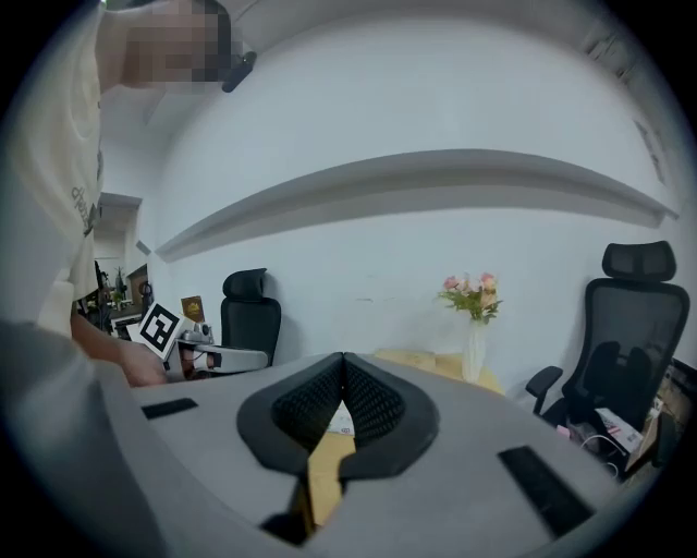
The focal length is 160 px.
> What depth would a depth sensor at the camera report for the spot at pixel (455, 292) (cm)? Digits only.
42.3
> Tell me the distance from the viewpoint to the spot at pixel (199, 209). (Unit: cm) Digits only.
78.2
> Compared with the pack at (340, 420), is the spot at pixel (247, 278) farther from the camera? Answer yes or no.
Yes.
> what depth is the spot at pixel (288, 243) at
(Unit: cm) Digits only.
78.2
